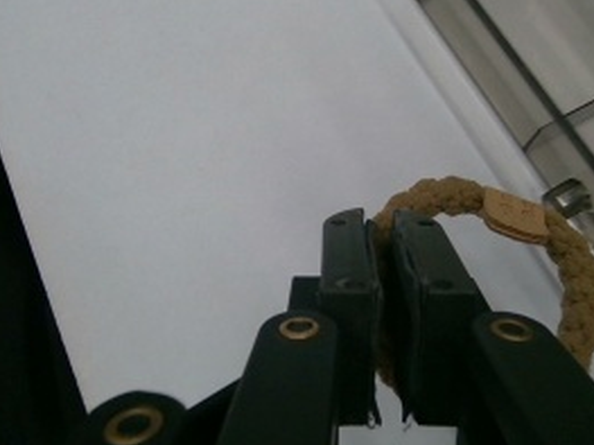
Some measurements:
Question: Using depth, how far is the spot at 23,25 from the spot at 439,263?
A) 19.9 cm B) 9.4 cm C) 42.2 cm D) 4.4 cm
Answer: A

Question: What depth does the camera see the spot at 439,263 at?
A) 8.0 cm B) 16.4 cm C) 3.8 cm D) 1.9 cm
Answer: A

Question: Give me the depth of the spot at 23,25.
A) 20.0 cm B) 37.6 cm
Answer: A

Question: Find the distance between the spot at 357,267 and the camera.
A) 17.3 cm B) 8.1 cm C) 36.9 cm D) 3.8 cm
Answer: B

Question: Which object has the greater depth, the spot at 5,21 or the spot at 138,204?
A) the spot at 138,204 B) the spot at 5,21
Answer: B

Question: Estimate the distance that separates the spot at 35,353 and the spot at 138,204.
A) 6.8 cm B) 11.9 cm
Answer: B

